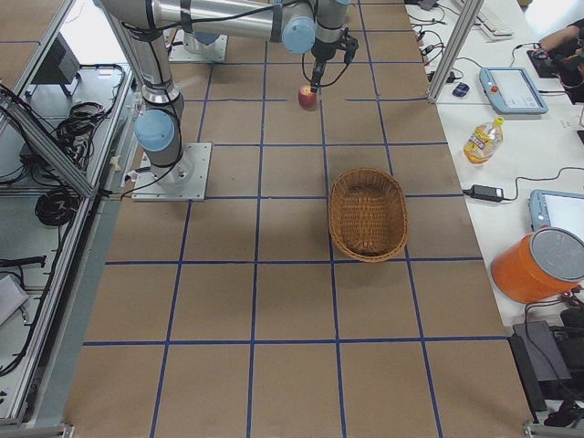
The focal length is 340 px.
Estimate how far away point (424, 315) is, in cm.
97.6
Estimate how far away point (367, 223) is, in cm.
110.9
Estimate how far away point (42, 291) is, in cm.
169.1
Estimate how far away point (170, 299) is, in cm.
100.5
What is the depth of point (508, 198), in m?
1.263
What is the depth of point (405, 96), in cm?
142.7
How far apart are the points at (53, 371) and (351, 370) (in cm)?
156.2
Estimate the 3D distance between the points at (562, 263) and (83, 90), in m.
2.886
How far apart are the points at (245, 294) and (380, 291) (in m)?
0.409
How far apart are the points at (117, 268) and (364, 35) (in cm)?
149.9
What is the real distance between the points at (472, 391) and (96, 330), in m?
1.041
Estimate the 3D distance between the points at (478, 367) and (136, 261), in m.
1.040
